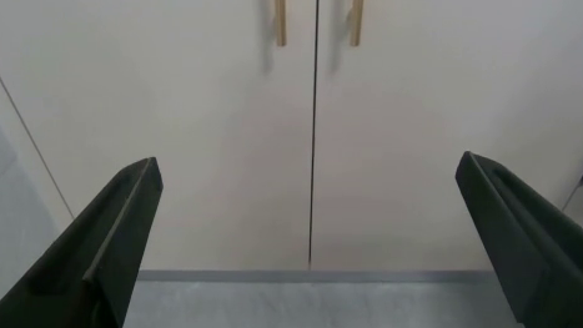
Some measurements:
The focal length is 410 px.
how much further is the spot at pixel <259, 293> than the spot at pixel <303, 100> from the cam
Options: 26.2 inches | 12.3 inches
12.3 inches
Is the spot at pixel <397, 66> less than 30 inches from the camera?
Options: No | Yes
Yes
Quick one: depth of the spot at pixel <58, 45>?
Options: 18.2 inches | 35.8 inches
18.2 inches
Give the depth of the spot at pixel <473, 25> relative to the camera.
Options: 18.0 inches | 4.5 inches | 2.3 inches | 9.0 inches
18.0 inches
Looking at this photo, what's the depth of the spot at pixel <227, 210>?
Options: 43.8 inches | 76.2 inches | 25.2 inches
25.2 inches
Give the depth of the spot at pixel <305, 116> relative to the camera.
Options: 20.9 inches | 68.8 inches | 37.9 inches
20.9 inches
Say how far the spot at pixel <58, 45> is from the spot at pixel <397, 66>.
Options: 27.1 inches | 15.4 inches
15.4 inches
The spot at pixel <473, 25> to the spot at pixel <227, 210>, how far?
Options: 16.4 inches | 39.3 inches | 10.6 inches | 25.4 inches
16.4 inches
